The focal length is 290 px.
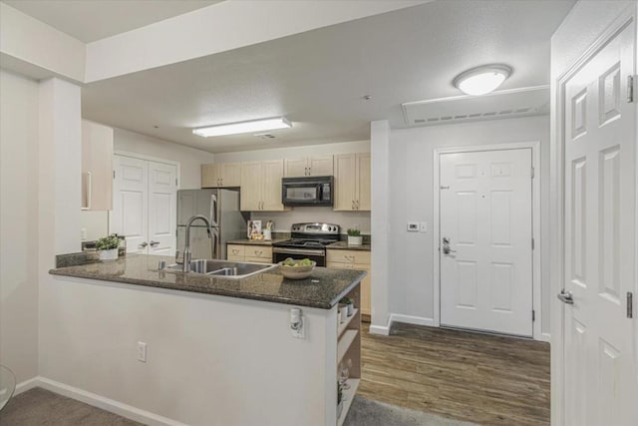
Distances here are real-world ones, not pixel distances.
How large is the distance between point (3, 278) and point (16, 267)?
0.10 meters

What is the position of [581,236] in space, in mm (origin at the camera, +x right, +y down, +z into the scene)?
(1249, 114, 1375)

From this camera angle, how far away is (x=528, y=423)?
1.87 metres

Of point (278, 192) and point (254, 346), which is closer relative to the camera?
point (254, 346)

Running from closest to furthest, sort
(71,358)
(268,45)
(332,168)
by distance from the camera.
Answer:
1. (268,45)
2. (71,358)
3. (332,168)

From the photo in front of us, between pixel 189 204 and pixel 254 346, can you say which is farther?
pixel 189 204

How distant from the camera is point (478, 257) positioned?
3270 mm

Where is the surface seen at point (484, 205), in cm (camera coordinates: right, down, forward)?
(186, -9, 324)

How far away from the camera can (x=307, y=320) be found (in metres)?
1.46

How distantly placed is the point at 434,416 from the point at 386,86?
2433mm

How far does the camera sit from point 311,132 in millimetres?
3779

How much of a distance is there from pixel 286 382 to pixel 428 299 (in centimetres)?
245

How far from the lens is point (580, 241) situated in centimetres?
138

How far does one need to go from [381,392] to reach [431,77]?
95.4 inches

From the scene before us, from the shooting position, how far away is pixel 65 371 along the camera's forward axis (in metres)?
2.14

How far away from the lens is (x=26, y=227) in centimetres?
221

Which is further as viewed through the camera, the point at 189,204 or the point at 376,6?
the point at 189,204

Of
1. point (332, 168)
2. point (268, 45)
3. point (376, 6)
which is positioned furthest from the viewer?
point (332, 168)

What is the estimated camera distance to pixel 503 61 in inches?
78.0

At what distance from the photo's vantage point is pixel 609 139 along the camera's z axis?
46.0 inches

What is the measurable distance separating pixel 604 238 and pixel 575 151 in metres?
0.50

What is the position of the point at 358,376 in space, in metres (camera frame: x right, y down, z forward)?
(0.30, 1.24, 2.20)

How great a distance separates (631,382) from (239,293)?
163cm
